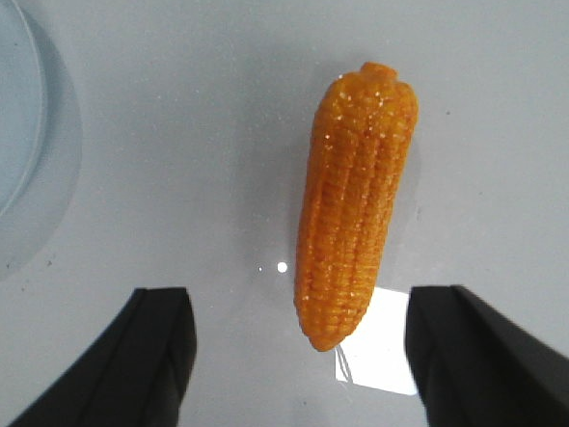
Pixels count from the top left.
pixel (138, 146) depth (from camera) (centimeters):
25.6
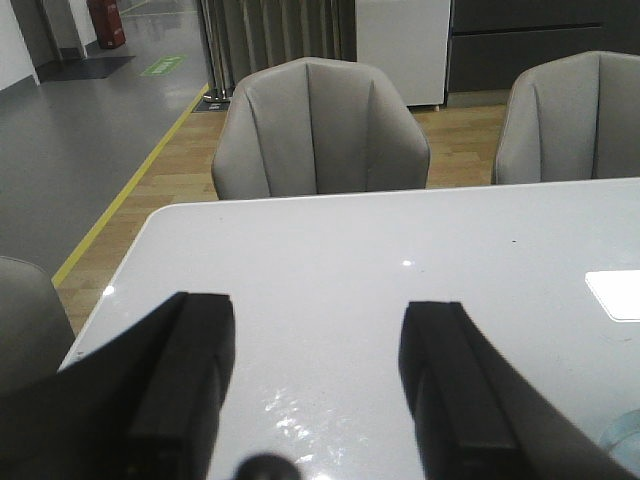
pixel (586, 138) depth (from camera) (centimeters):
104.8
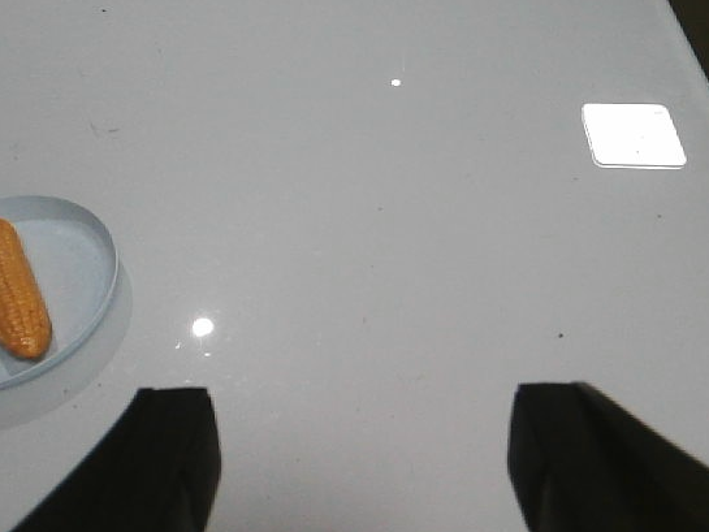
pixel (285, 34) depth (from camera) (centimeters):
72.8
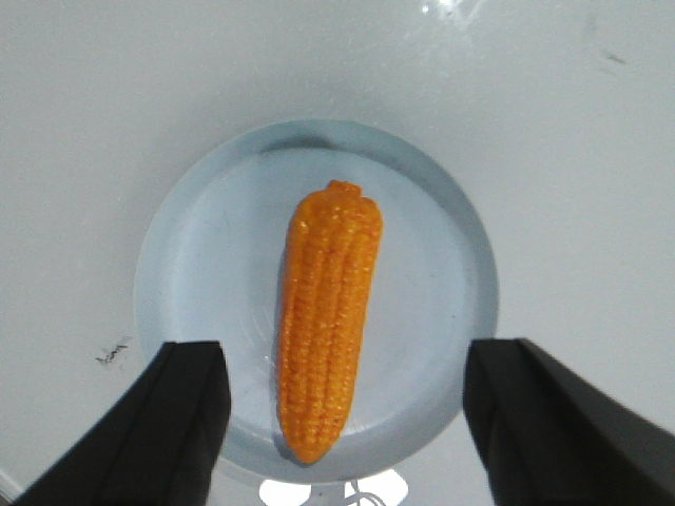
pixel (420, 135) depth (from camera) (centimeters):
27.7
